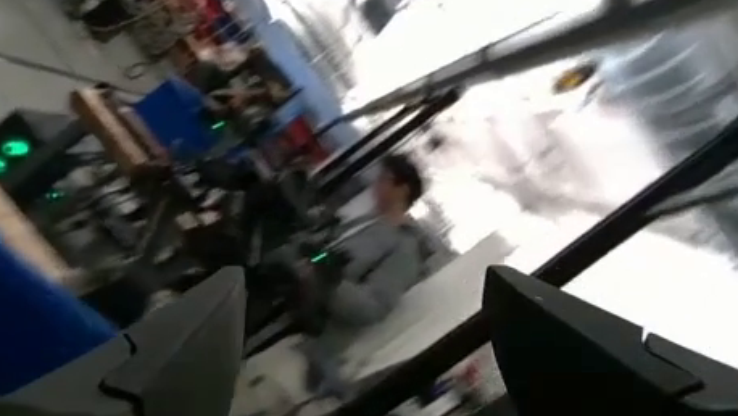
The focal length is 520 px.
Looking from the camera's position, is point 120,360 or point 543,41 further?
point 543,41

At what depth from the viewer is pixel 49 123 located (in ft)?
6.87

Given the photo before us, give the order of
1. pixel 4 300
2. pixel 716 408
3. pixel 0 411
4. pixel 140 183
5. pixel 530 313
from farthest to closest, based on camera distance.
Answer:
pixel 140 183 → pixel 4 300 → pixel 530 313 → pixel 716 408 → pixel 0 411

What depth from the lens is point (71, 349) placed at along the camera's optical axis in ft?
1.49

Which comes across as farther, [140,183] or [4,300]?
[140,183]

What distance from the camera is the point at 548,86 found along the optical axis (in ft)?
11.86

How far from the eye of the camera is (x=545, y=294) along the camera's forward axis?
94mm

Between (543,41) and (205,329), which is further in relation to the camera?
(543,41)

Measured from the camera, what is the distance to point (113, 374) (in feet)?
0.20

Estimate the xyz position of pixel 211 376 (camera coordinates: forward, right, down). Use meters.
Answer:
(0.080, -0.025, 0.026)

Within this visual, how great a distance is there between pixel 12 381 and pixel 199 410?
48.7 cm

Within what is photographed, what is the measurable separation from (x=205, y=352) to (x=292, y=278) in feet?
2.15

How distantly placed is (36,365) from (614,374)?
0.52 meters

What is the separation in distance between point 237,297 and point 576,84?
3.64 meters

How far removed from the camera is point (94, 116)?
1635mm

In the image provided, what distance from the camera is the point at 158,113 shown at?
2.00m

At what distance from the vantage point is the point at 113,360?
63 millimetres

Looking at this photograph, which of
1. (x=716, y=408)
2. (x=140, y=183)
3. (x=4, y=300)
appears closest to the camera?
(x=716, y=408)

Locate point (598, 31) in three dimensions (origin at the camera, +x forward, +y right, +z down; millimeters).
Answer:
(1801, 764, -592)

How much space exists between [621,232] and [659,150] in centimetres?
203.3

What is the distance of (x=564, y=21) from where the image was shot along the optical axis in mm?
1952

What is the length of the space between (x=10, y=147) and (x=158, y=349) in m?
2.34

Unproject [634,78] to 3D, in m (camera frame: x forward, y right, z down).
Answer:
(2.375, 1.157, -0.570)
